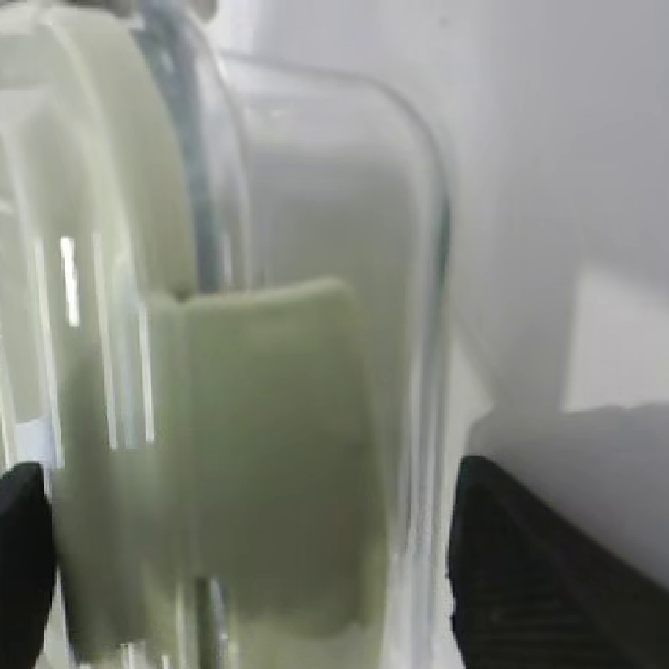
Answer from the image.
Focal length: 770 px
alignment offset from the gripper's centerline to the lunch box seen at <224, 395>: left 0.3 cm and up 3.5 cm
